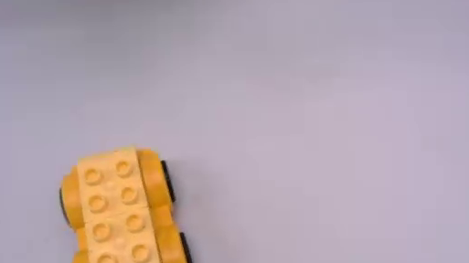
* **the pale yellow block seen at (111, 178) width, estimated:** 0.031 m
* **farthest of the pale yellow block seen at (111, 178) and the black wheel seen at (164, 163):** the black wheel
